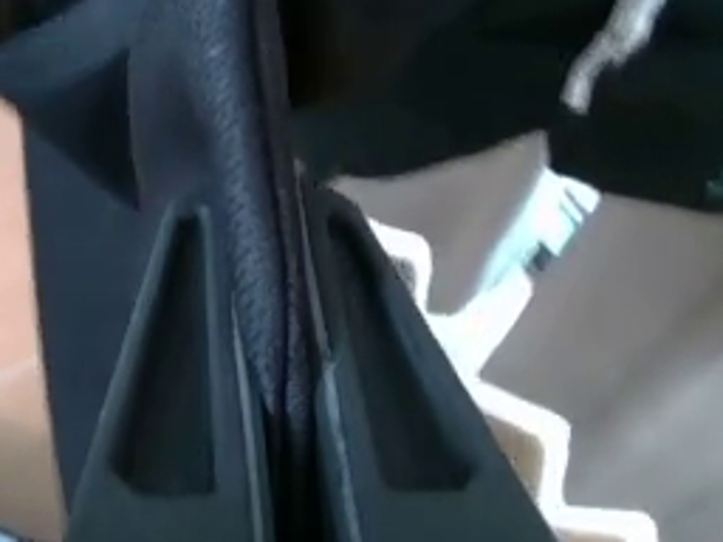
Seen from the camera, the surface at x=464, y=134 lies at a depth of seventy centimetres.
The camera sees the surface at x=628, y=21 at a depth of fifty-four centimetres.
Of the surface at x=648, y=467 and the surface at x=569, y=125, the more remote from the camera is the surface at x=648, y=467.
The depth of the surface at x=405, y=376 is ten centimetres.
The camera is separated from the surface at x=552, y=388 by one hundred twenty-five centimetres.
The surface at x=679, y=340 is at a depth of one hundred centimetres.
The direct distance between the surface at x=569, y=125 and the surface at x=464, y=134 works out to seven centimetres.
